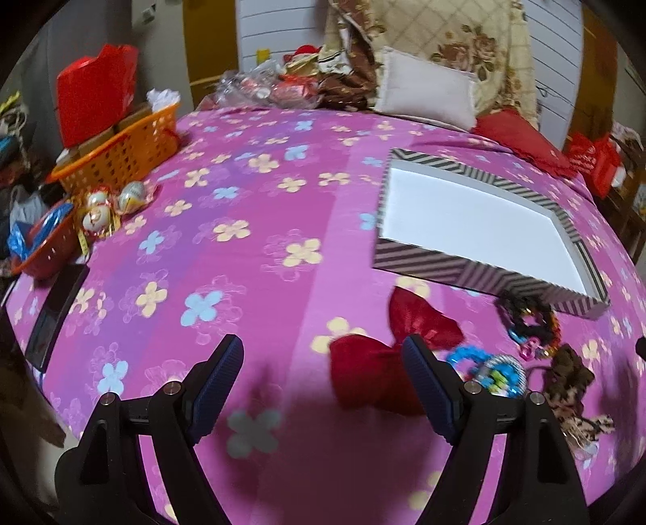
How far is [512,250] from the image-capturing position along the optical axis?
24.0 centimetres

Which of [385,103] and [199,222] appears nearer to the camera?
[199,222]

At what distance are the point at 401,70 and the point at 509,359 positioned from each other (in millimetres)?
1041

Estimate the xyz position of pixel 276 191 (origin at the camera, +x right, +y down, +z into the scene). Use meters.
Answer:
(-0.061, -0.104, 0.308)

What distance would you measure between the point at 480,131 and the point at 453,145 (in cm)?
37.4

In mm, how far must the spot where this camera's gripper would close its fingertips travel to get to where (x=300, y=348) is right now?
48

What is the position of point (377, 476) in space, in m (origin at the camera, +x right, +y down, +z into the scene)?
(0.033, 0.125, 0.110)

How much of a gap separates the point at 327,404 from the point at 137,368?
0.15m

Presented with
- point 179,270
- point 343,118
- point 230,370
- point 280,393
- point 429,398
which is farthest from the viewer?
point 343,118

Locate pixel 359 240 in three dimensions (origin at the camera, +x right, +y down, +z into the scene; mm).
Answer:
(37, -31, 246)

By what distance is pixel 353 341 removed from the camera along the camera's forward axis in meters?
0.15

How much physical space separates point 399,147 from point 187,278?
1.368ft

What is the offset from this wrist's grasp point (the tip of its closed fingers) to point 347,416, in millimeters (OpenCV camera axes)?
(16, 57, 8)

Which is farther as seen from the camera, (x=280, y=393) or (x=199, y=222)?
(x=199, y=222)

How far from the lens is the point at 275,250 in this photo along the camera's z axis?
0.23 meters

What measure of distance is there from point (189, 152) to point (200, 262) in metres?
0.37

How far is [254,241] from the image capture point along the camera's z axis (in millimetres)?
244

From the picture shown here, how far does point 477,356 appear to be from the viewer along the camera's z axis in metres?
0.15

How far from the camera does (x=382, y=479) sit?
10.8 cm

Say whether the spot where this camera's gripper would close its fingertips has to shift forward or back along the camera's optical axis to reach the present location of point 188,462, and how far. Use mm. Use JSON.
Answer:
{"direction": "back", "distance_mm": 89}

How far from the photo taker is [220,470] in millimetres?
109

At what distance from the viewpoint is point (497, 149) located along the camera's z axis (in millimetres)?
503

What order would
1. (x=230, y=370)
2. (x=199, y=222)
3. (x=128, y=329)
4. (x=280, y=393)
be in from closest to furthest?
(x=230, y=370), (x=280, y=393), (x=128, y=329), (x=199, y=222)

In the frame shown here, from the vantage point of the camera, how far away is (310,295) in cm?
20.2

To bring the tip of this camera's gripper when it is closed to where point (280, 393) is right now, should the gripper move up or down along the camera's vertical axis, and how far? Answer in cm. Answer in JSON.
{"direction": "down", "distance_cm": 4.6}

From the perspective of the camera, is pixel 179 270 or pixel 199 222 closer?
pixel 179 270

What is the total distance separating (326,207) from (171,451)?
272 millimetres
